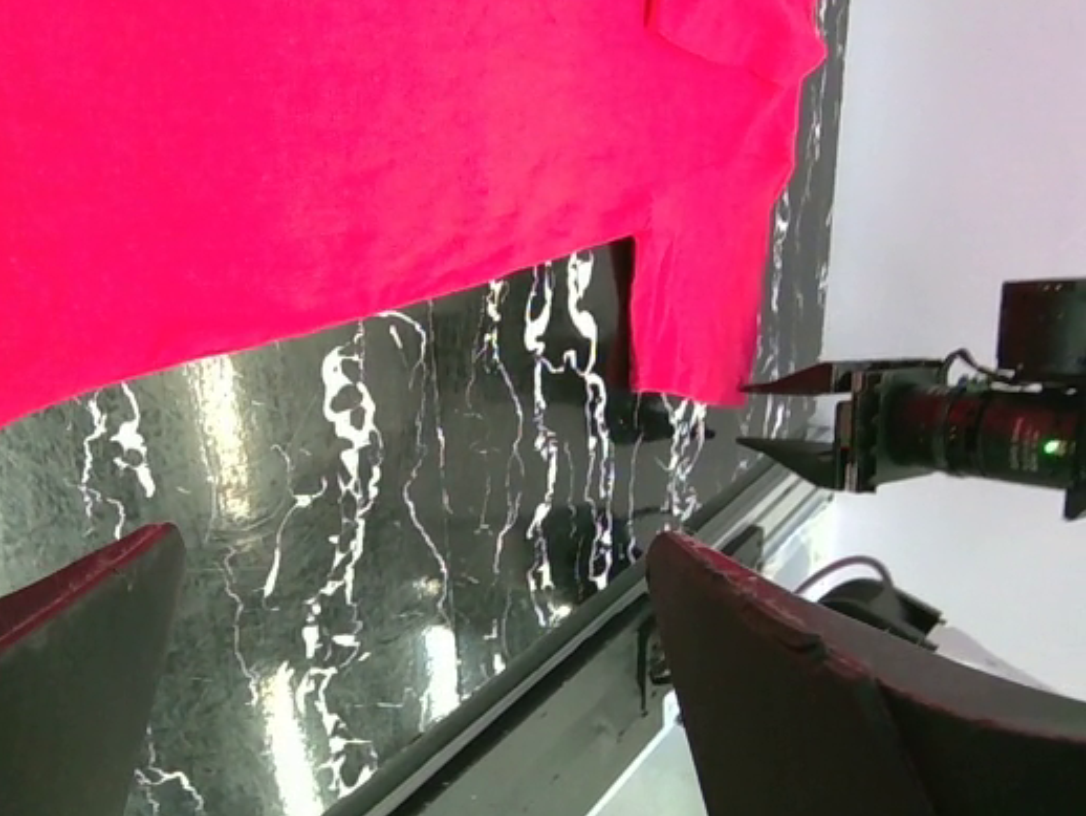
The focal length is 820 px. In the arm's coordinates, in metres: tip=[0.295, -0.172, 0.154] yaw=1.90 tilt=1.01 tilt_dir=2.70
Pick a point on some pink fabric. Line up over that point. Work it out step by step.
Pink fabric: pixel (59, 166)
Going straight down, the gripper lands at: (60, 431)
Gap right in the image ≈ 0.003 m
Gap up in the image ≈ 0.076 m
Image right, in the arm's axes = (cos(yaw), sin(yaw)) = (cos(1.90), sin(1.90)) = (-0.323, 0.946)
Image up, in the arm's axes = (-sin(yaw), cos(yaw)) = (-0.946, -0.323)
Move = gap right × image right + gap up × image up = 0.003 × (-0.323, 0.946) + 0.076 × (-0.946, -0.323) = (-0.073, -0.022) m
Goal = tip + move = (0.295, -0.172) + (-0.073, -0.022) = (0.222, -0.194) m
Length of the move = √((-0.073)² + (-0.022)²) = 0.076 m
Lined up before the move (within 0.02 m)? 0.076 ≥ 0.02, so no
